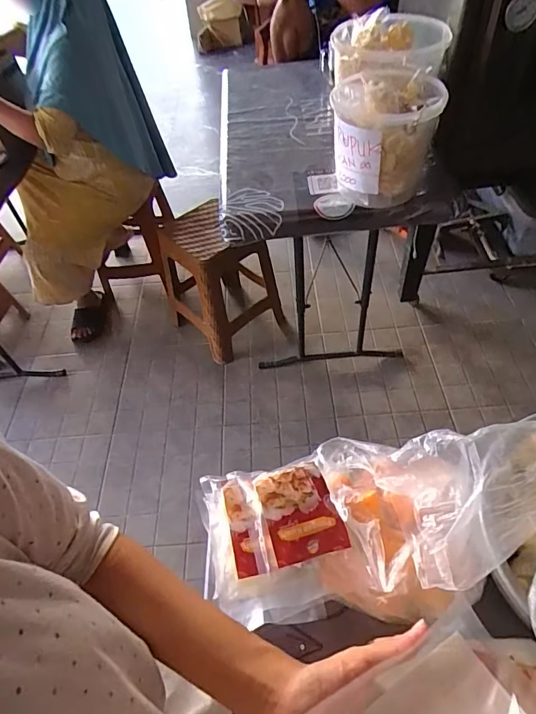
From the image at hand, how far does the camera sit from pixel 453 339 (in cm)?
174.8

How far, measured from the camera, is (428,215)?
115.2 cm

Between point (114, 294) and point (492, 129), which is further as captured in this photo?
point (114, 294)

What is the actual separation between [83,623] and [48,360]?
173.5 cm

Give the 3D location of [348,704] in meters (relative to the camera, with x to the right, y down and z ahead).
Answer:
(0.053, 0.229, 0.294)

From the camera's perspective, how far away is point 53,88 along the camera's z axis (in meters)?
1.254

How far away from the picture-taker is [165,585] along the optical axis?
0.364 meters

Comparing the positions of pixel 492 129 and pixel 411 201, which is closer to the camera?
pixel 411 201

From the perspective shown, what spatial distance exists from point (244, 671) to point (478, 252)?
5.902ft

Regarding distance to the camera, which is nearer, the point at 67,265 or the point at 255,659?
the point at 255,659

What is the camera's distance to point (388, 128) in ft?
3.206

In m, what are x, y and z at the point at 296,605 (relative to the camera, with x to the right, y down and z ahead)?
(0.033, 0.292, 0.525)

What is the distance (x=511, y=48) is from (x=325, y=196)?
1.981ft

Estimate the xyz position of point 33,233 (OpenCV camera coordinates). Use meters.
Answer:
(-0.826, -0.437, 1.575)

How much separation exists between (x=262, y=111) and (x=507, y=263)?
1.097m

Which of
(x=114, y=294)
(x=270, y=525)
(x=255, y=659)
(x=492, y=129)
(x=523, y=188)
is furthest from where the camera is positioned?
(x=114, y=294)

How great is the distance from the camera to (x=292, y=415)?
1.661 m

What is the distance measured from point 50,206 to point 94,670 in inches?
65.16

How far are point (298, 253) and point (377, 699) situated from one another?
115.3 cm

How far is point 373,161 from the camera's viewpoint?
1008 millimetres

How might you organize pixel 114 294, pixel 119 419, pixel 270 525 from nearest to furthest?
1. pixel 270 525
2. pixel 119 419
3. pixel 114 294

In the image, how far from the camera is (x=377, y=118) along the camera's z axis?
0.966 meters

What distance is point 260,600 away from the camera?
1.696 ft
